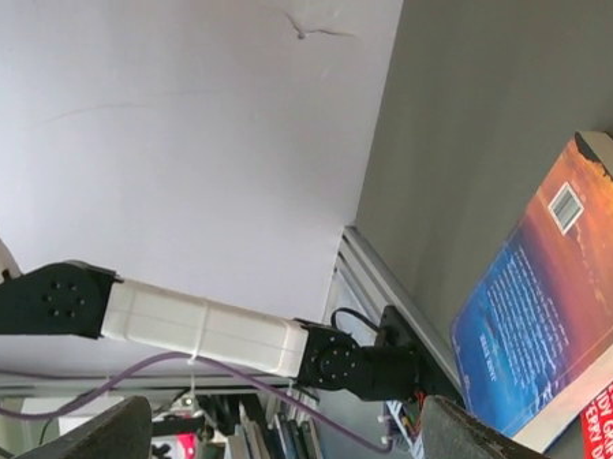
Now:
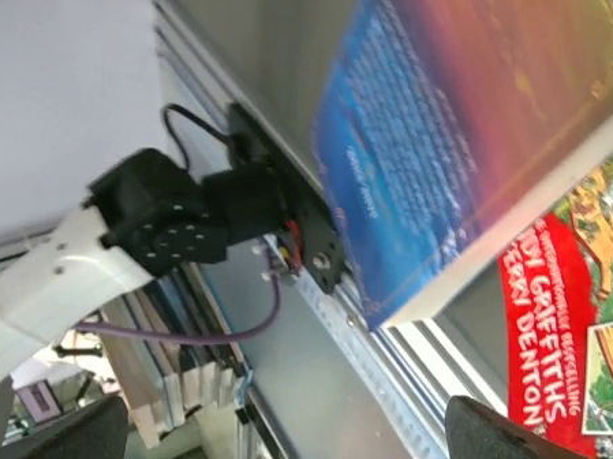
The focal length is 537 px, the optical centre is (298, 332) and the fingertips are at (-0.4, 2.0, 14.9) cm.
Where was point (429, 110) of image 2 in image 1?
[541, 310]
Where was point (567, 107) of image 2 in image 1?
out of view
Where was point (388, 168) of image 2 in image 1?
[509, 346]
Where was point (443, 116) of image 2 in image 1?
[550, 314]
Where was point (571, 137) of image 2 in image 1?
out of view
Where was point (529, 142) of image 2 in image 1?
[601, 327]
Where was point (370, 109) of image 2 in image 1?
[501, 310]
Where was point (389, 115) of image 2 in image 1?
[514, 313]
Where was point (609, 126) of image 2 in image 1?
out of view
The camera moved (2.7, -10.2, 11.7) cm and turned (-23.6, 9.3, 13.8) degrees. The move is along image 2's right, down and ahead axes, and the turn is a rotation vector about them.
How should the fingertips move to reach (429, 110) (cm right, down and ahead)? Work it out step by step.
Match in image 1: (541, 310)
Lens distortion: small
Without the rotation = (541, 310) rotated by (23.6, -9.3, -13.8) degrees = (425, 27)
Shift in y = 27 - 110 = -83 px
Pixels from centre = 27 - 332 = -305 px
Depth = (focal length * move down - pixels from centre * move ahead) / shift = (537 * (-10.2) - (-305) * 11.7) / (-83) = (-5477.4 - (-3568.5)) / (-83) = -1908.9 / (-83) = 23.0 cm
Right of the camera = (x - centre x) * depth / focal length = (429 - 298) * 23.0 / 537 = 5.6 cm
Down from the camera = (y - centre y) * depth / focal length = (110 - 332) * 23.0 / 537 = -9.5 cm
From the fingertips = (right, down, depth) - fingertips = (5.6, -9.5, 23.0) - (-0.4, 2.0, 14.9) = (6.0, -11.5, 8.1) cm
Between the fingers? no
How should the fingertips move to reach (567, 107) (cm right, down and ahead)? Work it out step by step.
Match in image 1: out of view, so can't triangulate
Depth ≈ 16.6 cm
Right of the camera ≈ 8.4 cm
Down from the camera ≈ -7.1 cm
From the fingertips = (right, down, depth) - fingertips = (8.4, -7.1, 16.6) - (-0.4, 2.0, 14.9) = (8.8, -9.1, 1.7) cm
Between the fingers? no
